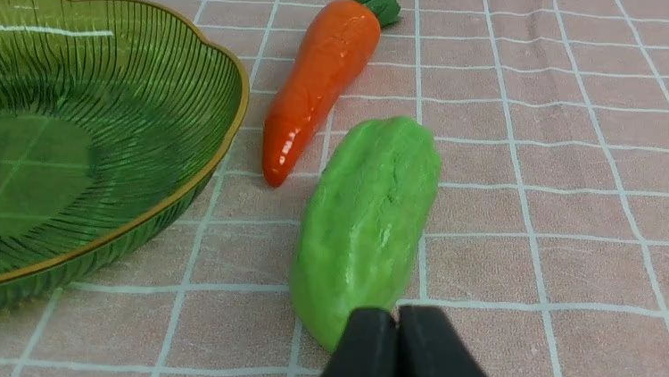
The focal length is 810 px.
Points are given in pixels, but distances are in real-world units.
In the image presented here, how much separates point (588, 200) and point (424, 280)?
0.318 ft

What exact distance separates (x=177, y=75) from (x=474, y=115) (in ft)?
0.51

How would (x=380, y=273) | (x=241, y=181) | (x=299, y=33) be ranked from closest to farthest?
(x=380, y=273), (x=241, y=181), (x=299, y=33)

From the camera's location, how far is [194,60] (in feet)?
1.33

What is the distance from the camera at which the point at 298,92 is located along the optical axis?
402mm

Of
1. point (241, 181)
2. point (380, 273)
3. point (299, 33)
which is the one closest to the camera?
point (380, 273)

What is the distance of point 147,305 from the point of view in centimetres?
32.1

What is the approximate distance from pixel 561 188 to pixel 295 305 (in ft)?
0.51

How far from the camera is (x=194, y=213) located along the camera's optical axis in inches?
14.38

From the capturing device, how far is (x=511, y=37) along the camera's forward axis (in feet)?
1.65

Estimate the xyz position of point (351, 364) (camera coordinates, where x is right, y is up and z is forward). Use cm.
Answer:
(0.2, -2.1, 9.7)

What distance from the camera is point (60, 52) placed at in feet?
1.42

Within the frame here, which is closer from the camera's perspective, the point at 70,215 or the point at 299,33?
the point at 70,215

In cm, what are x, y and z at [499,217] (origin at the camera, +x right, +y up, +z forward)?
(7.5, -1.3, 36.4)

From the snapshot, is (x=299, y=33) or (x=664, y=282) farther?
(x=299, y=33)

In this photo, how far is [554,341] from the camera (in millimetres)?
308

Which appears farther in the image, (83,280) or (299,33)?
(299,33)

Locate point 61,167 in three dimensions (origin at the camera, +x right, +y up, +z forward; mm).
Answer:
(-127, 10, 384)

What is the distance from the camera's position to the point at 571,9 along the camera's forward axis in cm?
53.3

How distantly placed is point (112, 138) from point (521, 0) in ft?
0.97

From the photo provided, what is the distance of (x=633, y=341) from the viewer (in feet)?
1.01

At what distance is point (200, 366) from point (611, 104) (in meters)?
0.27

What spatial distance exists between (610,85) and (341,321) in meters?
0.26
